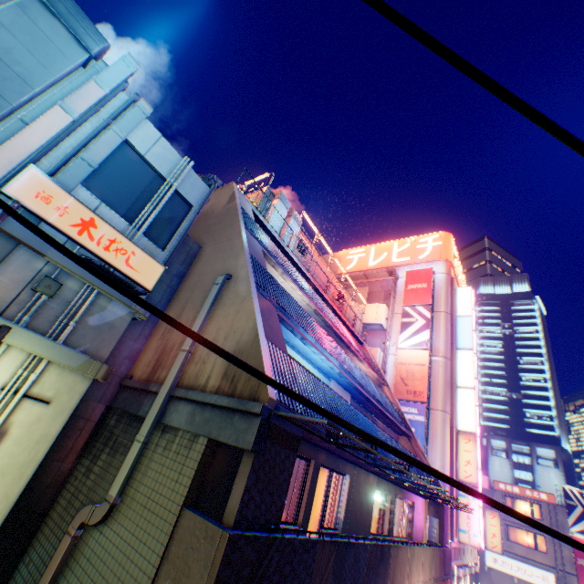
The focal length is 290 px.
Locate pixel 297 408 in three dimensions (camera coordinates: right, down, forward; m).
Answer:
(0.11, 2.49, 6.26)

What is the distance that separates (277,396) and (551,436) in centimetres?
7697

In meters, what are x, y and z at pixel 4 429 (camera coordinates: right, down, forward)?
(-4.57, 2.18, 4.63)

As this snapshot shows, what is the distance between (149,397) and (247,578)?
4396 mm

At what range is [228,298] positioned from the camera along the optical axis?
316 inches

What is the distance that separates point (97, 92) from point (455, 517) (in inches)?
1166

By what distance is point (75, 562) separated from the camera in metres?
5.59

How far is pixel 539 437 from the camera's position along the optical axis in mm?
57938

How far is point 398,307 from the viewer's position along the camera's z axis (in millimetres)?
30047

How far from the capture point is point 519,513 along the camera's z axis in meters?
1.52

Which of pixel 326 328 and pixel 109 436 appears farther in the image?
pixel 326 328

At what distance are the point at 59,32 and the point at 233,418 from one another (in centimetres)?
778

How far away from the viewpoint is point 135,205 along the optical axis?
6691mm

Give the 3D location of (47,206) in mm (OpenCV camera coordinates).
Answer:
(-4255, -1487, 5090)

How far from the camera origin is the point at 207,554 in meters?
4.38

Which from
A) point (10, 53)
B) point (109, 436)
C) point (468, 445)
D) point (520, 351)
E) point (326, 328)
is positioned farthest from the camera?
point (520, 351)

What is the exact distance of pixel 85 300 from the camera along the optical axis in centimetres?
568

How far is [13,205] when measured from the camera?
4.48 metres

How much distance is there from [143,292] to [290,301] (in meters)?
5.49

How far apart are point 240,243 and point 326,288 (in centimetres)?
1125

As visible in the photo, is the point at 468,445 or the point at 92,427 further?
the point at 468,445

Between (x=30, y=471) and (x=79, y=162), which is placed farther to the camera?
(x=79, y=162)

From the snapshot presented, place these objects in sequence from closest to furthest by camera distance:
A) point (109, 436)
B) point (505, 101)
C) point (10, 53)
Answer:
point (505, 101) < point (10, 53) < point (109, 436)
